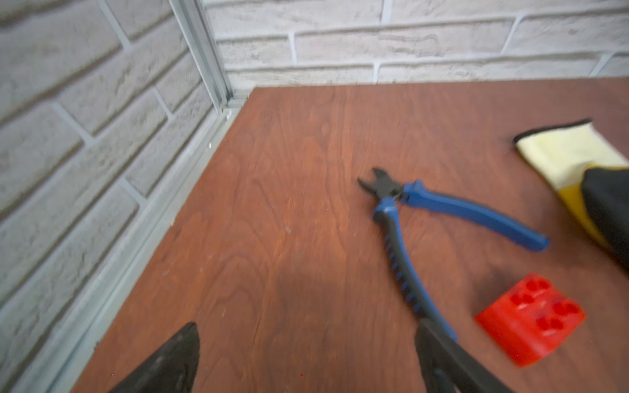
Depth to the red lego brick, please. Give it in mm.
133 millimetres.

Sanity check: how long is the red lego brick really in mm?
49 millimetres.

